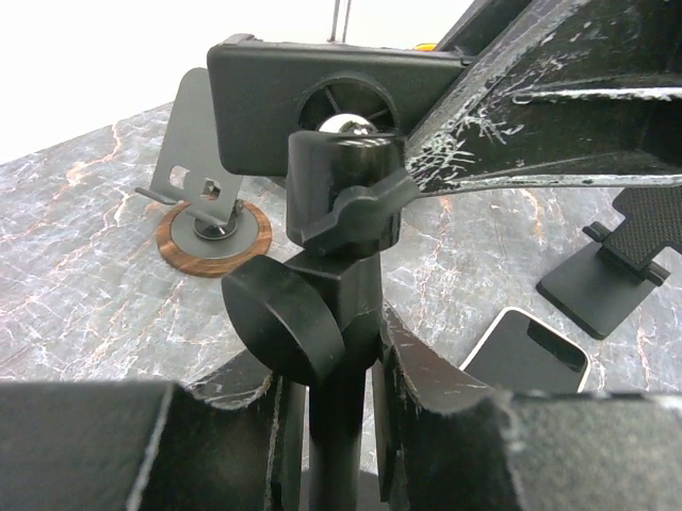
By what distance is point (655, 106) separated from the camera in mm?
105

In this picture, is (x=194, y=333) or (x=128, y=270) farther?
(x=128, y=270)

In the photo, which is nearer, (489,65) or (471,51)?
(489,65)

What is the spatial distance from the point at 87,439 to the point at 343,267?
0.208ft

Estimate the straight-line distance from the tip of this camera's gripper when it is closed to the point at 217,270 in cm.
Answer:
20.1

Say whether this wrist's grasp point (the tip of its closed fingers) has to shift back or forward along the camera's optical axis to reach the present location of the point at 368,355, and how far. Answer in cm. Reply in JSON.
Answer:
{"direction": "back", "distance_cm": 4.1}

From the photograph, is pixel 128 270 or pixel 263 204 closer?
pixel 128 270

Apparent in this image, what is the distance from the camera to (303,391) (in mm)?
113

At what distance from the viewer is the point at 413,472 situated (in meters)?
0.061

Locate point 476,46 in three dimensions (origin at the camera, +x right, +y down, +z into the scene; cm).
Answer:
(3.8, -6.2, 12.2)

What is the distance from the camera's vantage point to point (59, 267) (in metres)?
0.310

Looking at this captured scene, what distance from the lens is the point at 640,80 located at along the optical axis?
98 millimetres

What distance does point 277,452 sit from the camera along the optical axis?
0.254 feet

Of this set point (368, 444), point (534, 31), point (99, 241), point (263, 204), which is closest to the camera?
point (534, 31)

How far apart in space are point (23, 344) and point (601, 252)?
48.9 cm

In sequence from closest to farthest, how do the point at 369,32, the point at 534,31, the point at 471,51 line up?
1. the point at 534,31
2. the point at 471,51
3. the point at 369,32

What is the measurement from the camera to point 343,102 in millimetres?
103

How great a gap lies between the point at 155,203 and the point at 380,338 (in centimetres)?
32.6

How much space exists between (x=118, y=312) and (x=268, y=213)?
0.496 feet

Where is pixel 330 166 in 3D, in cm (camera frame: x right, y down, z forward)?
(-0.3, -1.8, 8.4)

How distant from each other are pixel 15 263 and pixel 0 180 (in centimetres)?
10.5

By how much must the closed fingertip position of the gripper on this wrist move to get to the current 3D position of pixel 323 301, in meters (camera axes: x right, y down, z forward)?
(-0.003, -0.009, -0.058)

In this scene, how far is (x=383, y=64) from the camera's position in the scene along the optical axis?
10.0 cm

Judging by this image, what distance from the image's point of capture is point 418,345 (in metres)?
0.100

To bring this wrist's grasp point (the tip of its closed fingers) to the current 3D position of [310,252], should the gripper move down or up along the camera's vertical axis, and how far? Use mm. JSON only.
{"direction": "up", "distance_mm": 20}

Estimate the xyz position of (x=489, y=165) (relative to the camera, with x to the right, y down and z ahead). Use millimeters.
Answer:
(37, -24, 107)

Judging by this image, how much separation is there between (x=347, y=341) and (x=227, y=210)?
0.709 ft
